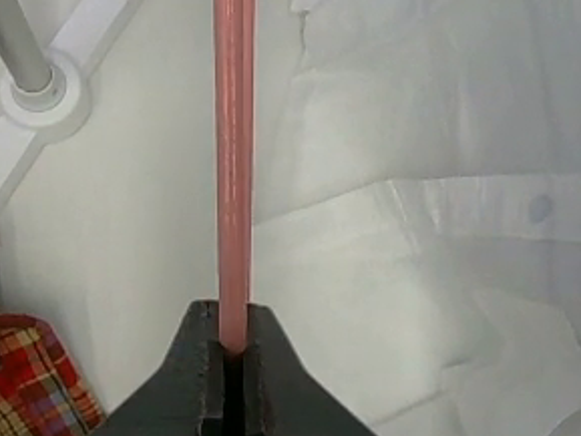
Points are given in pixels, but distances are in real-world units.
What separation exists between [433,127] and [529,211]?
0.117 metres

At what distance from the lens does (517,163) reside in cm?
37.5

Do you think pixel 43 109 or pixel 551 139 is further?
pixel 43 109

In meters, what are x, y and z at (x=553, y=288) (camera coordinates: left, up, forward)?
(-0.108, -0.029, 0.331)

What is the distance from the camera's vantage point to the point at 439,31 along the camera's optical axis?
1.408 feet

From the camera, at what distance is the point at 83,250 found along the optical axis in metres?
0.514

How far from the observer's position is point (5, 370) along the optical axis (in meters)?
0.458

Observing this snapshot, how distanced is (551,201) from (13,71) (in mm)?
315

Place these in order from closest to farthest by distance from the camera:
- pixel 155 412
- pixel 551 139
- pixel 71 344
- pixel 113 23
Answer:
pixel 155 412 → pixel 551 139 → pixel 71 344 → pixel 113 23

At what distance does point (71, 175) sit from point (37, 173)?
0.077 ft

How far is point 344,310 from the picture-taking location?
50.3 centimetres

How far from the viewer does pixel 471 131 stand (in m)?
0.419

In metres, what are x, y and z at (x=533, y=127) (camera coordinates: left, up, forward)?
(-0.111, 0.041, 0.367)

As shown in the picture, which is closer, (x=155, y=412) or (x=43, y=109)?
(x=155, y=412)

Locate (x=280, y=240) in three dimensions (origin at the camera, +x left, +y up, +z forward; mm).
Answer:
(7, -14, 511)

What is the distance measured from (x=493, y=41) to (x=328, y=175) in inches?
6.23

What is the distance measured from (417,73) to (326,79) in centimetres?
8.7

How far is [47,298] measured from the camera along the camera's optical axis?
50.5 cm

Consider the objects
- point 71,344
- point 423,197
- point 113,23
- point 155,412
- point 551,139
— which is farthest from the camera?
point 113,23

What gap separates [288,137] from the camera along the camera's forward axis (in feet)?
1.760

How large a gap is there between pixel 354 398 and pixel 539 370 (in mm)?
173

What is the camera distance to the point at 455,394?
46.9 centimetres

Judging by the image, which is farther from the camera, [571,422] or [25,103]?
[25,103]
